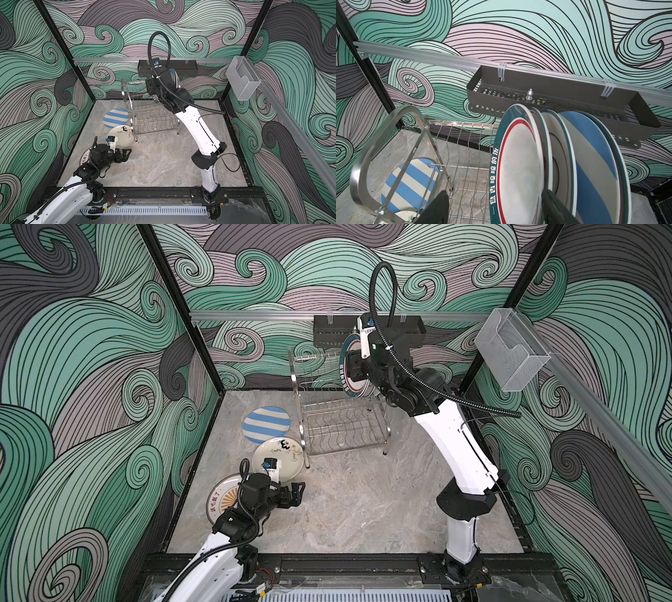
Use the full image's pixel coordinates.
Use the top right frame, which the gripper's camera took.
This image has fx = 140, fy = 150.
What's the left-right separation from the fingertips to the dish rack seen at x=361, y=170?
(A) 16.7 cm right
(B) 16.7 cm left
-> B
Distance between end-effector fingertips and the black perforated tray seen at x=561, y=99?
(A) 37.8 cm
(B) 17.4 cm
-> A
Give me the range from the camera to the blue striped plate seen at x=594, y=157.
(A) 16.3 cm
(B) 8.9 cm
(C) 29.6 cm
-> A
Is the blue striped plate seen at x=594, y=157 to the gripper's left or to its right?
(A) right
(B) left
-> A
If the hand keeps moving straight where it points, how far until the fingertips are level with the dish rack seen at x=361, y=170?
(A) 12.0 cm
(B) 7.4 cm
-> B
